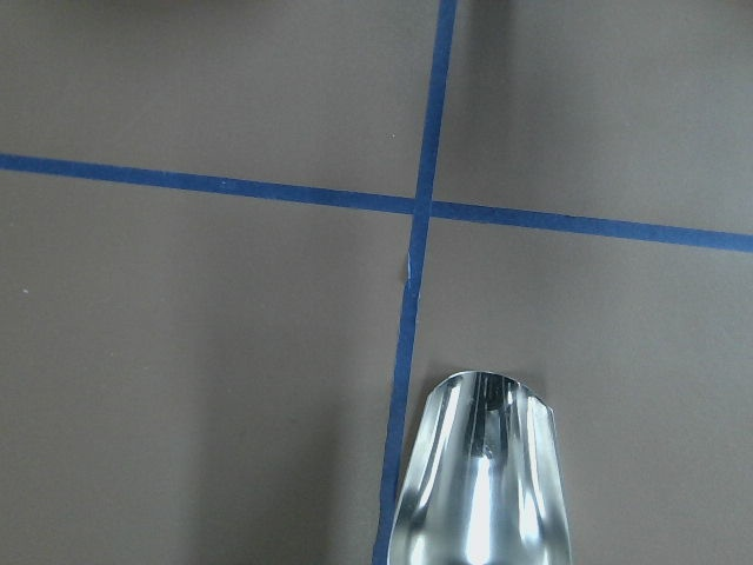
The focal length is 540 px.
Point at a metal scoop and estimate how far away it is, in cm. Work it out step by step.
Location: (482, 503)
Edges: (408, 467), (558, 467)
Size in the image = 558 - 408 = 150 px
Real size ~ 8.5 cm
Depth = focal length * real size / size in the image = 540 * 8.5 / 150 = 30.6 cm
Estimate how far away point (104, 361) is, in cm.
34.0
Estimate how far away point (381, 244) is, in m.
0.33
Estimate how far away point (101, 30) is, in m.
0.34
